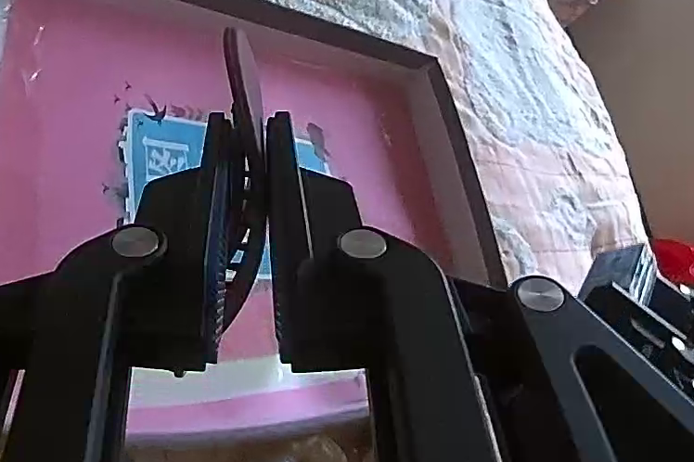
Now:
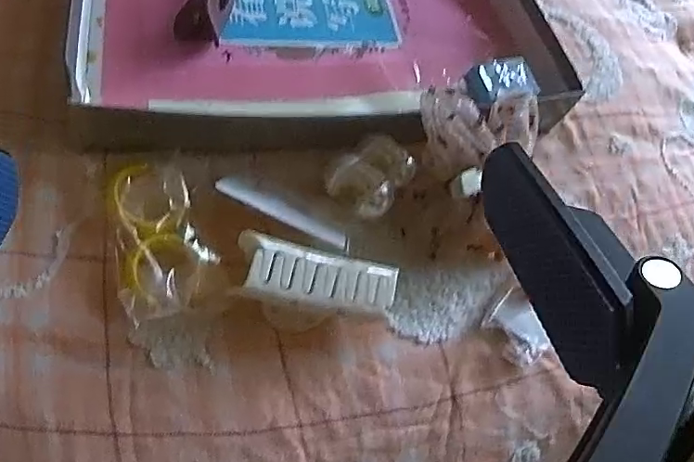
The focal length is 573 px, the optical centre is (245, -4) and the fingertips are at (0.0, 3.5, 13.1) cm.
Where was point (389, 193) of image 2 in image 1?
out of view
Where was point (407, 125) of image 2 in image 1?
[350, 427]
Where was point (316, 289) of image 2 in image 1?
out of view
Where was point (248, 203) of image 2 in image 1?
out of view
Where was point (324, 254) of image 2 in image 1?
out of view
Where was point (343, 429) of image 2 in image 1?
out of view
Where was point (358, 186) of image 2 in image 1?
out of view
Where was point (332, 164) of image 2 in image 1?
out of view
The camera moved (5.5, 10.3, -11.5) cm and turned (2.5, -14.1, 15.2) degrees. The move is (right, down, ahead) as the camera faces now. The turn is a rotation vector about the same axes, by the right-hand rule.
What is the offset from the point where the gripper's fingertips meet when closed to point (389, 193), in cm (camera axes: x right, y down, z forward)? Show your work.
In image 1: out of view, so can't triangulate
Depth by eye ≈ 26.0 cm
Right of the camera ≈ 7.0 cm
Down from the camera ≈ 9.6 cm
From the fingertips = (right, down, depth) − fingertips = (7.0, 9.6, 26.0) − (0.0, 3.5, 13.1) = (7.0, 6.1, 12.9) cm
Would the fingertips close on that exact spot? no
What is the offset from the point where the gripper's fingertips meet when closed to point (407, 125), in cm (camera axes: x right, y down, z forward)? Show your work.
In image 1: (350, 427)
Lens distortion: too large to triangulate
Depth by eye ≈ 28.7 cm
Right of the camera ≈ 8.5 cm
Down from the camera ≈ 6.8 cm
From the fingertips = (right, down, depth) − fingertips = (8.5, 6.8, 28.7) − (0.0, 3.5, 13.1) = (8.5, 3.3, 15.6) cm
Would the fingertips close on that exact spot? no
